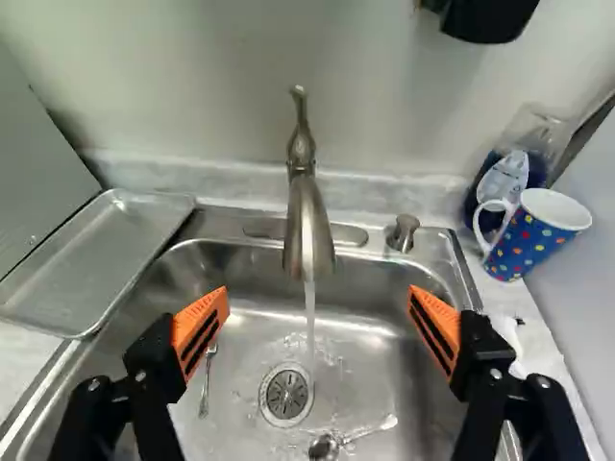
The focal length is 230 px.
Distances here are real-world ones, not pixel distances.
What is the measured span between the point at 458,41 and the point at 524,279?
40.1 cm

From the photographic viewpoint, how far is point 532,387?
0.098 m

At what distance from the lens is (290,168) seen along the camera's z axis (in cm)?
36.3

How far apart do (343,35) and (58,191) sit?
0.593 meters

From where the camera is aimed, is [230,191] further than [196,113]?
Yes

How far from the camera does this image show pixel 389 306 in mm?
501

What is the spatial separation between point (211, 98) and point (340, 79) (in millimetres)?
233

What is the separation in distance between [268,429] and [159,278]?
358 millimetres

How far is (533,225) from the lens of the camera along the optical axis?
311mm

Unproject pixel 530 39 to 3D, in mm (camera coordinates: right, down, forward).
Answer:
(288, -269, 292)

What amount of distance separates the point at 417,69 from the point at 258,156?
0.322 meters

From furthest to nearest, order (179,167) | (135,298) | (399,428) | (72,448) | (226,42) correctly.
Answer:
(179,167) → (399,428) → (135,298) → (226,42) → (72,448)

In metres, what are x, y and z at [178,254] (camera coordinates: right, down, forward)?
(-0.277, 0.030, 0.462)

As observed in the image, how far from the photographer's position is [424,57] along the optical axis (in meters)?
0.332

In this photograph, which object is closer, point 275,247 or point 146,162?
point 275,247

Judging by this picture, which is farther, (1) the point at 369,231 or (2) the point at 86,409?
(1) the point at 369,231

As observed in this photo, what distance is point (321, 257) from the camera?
0.679ft

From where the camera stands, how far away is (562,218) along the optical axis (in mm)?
301

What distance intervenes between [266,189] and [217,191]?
12.1 centimetres

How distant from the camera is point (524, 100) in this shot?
345 mm

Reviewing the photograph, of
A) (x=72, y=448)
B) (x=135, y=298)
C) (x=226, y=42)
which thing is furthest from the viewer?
(x=135, y=298)

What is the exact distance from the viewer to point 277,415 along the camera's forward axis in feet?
1.491

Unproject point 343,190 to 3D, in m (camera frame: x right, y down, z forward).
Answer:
(0.058, -0.106, 0.489)
